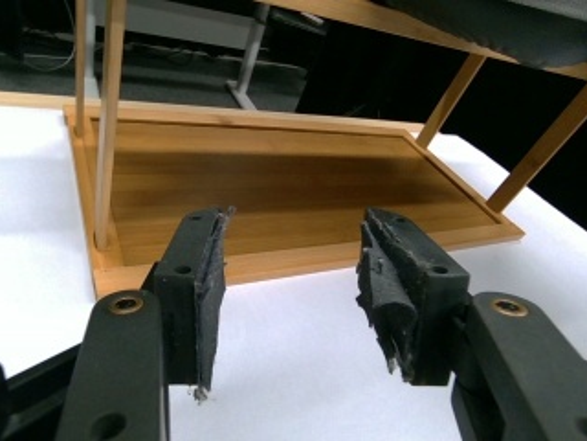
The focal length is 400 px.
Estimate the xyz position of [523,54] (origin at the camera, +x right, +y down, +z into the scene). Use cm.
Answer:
(8.5, -6.2, 15.4)

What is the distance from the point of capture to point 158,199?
0.312 metres

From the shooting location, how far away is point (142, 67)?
1959mm

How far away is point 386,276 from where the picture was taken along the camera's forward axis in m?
0.089

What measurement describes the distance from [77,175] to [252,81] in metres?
2.191

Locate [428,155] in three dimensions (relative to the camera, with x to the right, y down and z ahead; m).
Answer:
(0.185, -0.090, 0.569)

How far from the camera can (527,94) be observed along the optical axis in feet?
4.074

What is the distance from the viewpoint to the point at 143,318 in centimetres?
6.4

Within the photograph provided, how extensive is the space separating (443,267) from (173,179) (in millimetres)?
294

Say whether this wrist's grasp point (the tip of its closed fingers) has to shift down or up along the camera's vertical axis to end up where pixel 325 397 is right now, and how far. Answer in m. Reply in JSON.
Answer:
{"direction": "down", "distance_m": 0.099}

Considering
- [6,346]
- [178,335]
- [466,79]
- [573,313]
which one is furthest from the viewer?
[466,79]

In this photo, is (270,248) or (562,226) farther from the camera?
(562,226)

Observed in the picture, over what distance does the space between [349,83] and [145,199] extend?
5.160ft

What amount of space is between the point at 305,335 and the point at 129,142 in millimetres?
234

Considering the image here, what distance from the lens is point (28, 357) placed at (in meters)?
0.194

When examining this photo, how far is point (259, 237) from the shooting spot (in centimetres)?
32.1

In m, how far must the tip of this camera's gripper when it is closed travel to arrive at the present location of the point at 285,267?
0.189

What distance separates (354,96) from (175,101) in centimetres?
81.8

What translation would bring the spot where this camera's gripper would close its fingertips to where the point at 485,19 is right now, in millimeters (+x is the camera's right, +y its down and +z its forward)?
(68, -79, 33)

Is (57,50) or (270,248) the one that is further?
(57,50)

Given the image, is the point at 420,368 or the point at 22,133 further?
the point at 22,133

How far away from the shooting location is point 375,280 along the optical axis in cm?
8.8

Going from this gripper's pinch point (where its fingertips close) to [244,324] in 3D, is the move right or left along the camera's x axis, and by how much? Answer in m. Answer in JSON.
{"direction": "left", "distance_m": 0.032}

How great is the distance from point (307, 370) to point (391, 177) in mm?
297

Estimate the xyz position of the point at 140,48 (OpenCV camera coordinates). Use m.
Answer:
(-0.841, -0.941, 2.112)

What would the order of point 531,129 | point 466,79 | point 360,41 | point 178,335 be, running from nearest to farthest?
1. point 178,335
2. point 466,79
3. point 531,129
4. point 360,41

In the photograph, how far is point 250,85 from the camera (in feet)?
7.492
